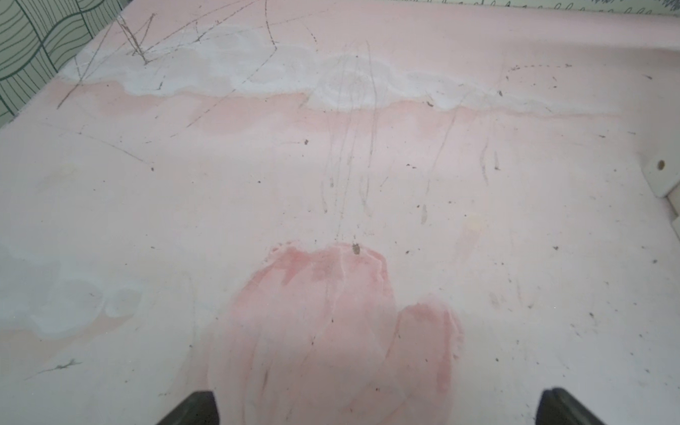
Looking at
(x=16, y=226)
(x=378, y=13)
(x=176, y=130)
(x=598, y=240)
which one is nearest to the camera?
(x=598, y=240)

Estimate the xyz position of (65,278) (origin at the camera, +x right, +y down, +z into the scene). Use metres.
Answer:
(-0.137, 0.032, 0.188)

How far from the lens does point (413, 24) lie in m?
0.318

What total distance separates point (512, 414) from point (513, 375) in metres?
0.015

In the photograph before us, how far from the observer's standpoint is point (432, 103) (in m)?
0.250

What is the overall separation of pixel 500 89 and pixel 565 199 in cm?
10.5

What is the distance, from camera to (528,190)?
196 millimetres

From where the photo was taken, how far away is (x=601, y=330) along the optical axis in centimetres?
14.6

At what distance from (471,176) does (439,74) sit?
0.104 metres

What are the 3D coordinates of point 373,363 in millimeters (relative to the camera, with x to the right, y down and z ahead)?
(15, 63, 149)

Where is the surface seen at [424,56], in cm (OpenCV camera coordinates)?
(7.3, -12.4, 28.5)

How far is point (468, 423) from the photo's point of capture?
132 millimetres

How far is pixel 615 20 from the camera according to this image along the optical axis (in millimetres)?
306

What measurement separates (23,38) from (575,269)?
455 mm

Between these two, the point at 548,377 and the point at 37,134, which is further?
the point at 37,134

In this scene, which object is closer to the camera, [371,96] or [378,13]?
[371,96]

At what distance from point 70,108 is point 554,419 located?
1.098ft

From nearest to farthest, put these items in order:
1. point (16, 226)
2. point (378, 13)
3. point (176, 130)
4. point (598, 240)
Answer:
point (598, 240), point (16, 226), point (176, 130), point (378, 13)

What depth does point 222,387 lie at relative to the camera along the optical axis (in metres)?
0.150

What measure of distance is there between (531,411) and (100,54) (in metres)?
0.385

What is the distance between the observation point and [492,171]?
20.7 cm

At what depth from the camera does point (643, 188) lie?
0.191m

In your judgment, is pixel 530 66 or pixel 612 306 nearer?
pixel 612 306
